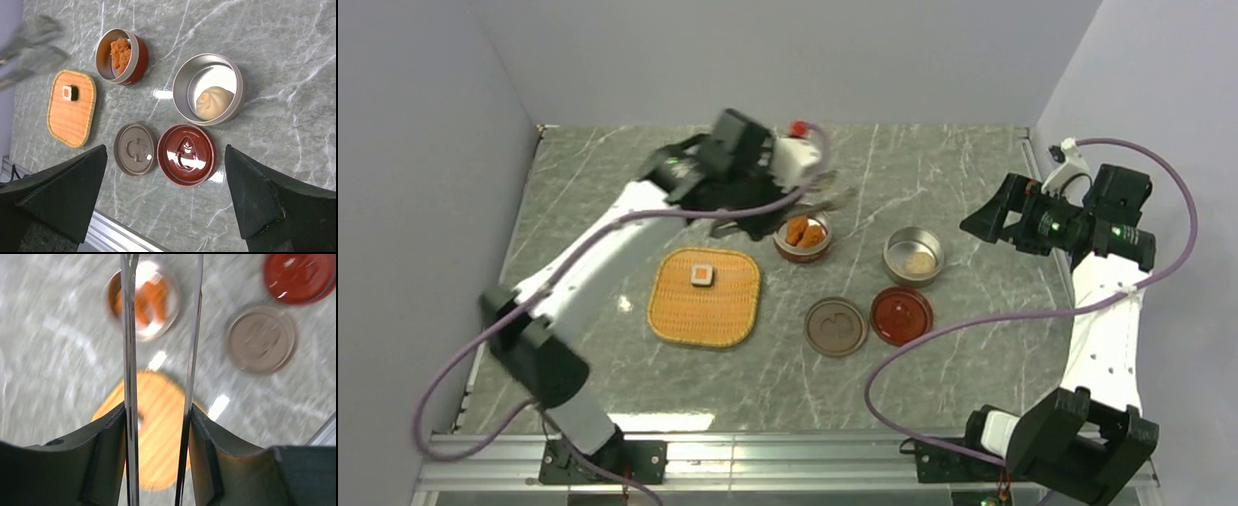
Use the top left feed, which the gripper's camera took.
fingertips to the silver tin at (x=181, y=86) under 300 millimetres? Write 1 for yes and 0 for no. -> 1
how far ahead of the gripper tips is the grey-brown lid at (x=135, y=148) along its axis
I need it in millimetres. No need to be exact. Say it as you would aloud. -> One hundred seventy-one millimetres
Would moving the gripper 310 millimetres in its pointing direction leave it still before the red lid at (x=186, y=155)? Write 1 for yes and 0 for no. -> 0
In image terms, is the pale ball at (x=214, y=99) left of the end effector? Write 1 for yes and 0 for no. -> 0
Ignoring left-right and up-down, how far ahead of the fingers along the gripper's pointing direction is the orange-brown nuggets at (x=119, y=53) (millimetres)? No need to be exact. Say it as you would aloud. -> Three hundred twenty-two millimetres
